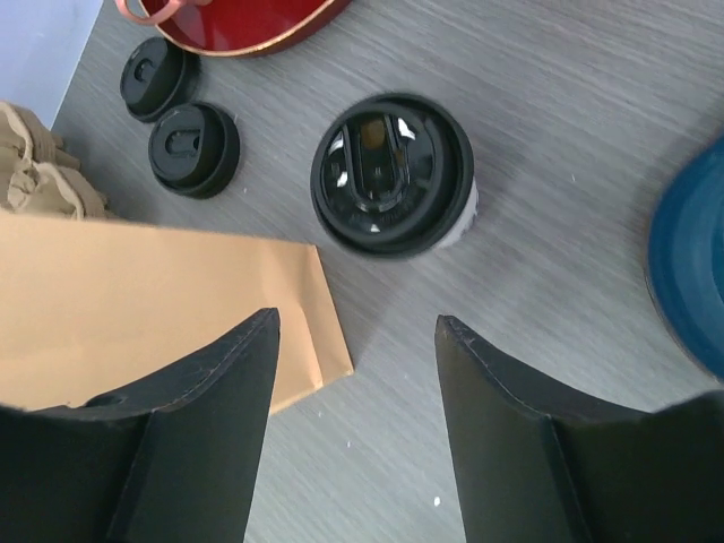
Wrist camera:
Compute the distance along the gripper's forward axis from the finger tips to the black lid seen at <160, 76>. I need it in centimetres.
I'd say 31.2cm.
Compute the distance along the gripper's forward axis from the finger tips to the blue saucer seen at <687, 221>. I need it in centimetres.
I'd say 9.9cm.
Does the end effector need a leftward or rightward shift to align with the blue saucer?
Right, no doubt.
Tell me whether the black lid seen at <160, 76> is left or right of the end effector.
Left for the black lid seen at <160, 76>.
